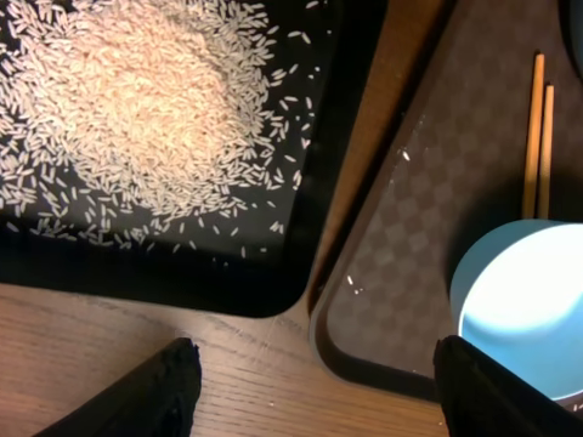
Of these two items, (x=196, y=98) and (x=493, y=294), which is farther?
(x=493, y=294)

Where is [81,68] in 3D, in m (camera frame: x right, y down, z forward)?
(-0.103, -0.074, 0.199)

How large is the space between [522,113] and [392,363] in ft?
0.623

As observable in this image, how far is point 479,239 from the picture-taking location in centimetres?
26.1

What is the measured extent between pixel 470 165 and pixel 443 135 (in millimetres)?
28

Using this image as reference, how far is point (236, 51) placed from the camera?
0.207 metres

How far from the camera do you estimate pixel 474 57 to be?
0.226 m

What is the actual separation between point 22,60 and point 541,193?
1.016 feet

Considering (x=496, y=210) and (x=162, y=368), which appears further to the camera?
(x=496, y=210)

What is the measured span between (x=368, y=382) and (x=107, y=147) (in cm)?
22.1

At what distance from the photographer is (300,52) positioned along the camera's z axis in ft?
0.693

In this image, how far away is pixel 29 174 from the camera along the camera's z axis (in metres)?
0.210

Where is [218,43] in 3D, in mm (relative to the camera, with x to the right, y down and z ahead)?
(-37, -90, 204)

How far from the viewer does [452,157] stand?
241 mm

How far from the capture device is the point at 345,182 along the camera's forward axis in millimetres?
238

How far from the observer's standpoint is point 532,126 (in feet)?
0.793

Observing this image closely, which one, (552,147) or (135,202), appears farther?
(552,147)

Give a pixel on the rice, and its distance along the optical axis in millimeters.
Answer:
(141,109), 208 millimeters
